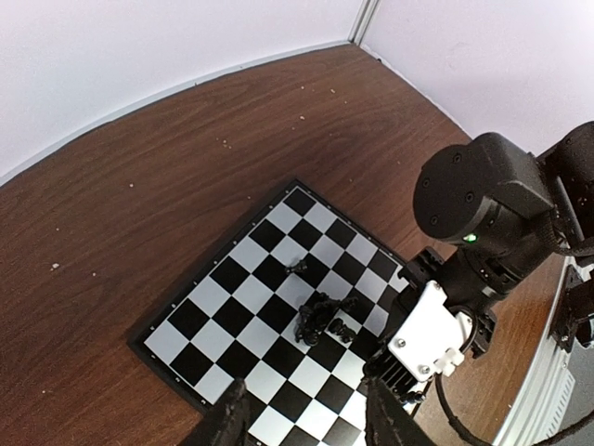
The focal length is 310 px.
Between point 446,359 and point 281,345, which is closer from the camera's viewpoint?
point 446,359

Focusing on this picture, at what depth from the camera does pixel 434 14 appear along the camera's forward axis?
0.542 meters

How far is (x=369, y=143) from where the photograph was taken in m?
0.494

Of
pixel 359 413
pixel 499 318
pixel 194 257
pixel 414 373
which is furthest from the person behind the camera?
pixel 499 318

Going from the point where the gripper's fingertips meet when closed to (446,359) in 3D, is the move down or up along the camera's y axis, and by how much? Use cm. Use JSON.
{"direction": "down", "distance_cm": 3.5}

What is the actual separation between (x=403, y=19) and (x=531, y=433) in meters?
0.856

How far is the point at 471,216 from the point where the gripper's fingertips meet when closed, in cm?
11.8

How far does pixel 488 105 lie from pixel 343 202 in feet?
1.460

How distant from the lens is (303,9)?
52.7cm

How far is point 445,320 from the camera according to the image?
0.672 ft

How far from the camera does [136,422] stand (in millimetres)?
234

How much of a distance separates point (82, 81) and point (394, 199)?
1.605 ft

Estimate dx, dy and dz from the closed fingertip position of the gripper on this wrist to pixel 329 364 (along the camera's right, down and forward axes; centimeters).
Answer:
(2.3, 8.1, 20.4)

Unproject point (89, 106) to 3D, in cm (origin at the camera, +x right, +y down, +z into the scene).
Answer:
(-32.4, -18.8, 36.7)

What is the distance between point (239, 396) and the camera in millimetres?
80

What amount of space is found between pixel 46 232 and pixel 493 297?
0.468 m

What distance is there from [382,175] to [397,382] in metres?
0.340

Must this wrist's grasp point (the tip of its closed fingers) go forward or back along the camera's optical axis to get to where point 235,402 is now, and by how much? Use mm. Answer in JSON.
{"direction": "back", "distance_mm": 17}

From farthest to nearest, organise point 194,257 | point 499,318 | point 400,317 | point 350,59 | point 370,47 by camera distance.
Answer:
point 370,47 → point 350,59 → point 499,318 → point 194,257 → point 400,317

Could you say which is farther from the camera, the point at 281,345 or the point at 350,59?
the point at 350,59

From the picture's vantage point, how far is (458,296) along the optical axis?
217mm

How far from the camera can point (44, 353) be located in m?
0.233

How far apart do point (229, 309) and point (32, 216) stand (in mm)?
290

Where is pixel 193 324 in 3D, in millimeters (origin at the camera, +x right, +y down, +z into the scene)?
(-109, 90, 283)

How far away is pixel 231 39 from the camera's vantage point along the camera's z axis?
1.557 feet

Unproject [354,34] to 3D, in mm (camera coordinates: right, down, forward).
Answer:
(124, -508, 692)

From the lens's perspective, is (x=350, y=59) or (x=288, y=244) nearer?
(x=288, y=244)
